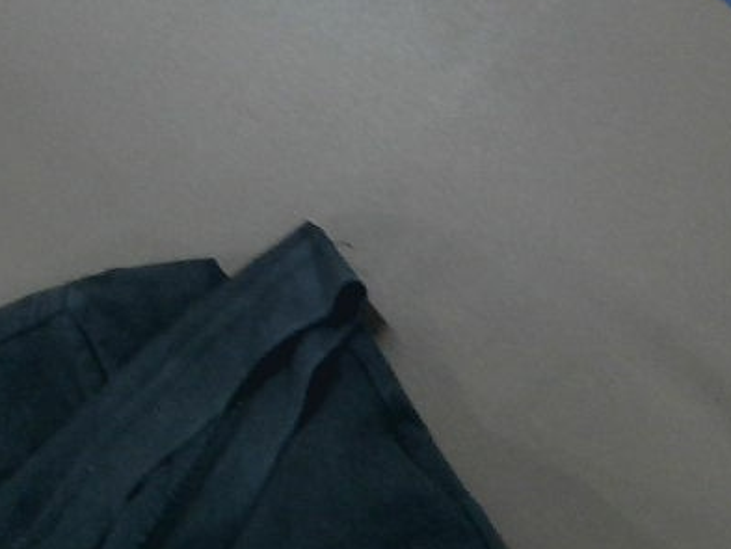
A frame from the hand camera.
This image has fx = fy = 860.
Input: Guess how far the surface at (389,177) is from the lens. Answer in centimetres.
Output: In camera coordinates, the surface at (389,177) has a depth of 27.2 centimetres.
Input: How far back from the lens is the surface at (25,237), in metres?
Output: Measured from the camera, the surface at (25,237) is 0.296 metres away.
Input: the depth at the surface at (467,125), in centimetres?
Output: The depth of the surface at (467,125) is 26.9 centimetres.
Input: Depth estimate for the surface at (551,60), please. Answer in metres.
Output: The distance between the lens and the surface at (551,60) is 0.266 metres.
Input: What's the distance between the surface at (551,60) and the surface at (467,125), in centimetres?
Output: The actual distance between the surface at (551,60) and the surface at (467,125) is close to 3.2 centimetres.
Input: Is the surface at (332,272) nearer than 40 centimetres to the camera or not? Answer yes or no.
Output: yes
